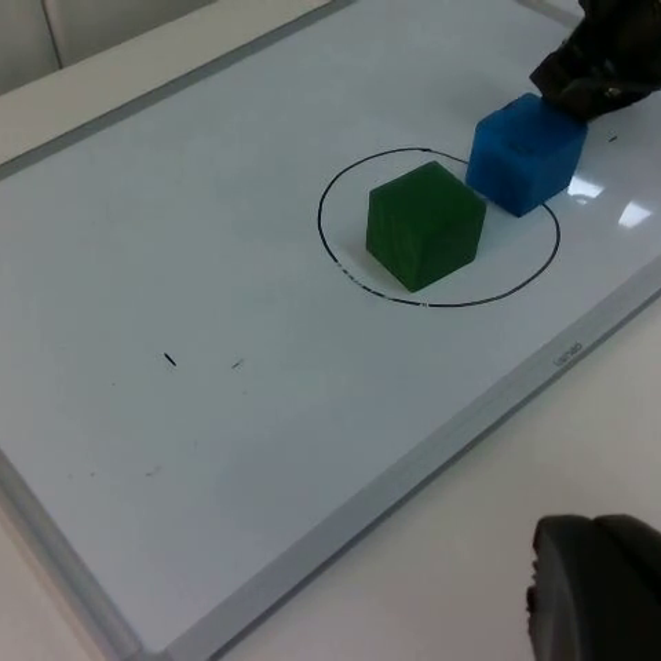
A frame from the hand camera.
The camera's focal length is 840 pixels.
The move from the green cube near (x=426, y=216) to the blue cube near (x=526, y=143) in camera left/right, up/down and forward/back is 7.0cm right, 5.1cm up and 3.8cm forward.
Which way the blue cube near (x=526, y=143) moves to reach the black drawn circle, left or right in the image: left.
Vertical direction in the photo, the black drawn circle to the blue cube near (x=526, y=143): up.
